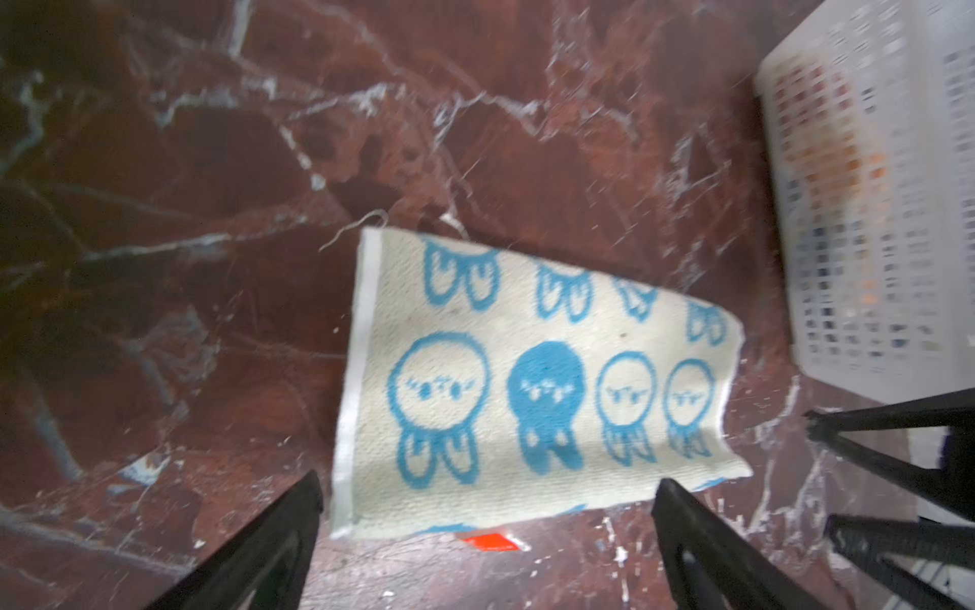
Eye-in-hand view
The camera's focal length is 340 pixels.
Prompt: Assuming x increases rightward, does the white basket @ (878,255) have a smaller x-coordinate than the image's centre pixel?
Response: no

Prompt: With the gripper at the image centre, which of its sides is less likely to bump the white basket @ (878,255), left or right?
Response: left

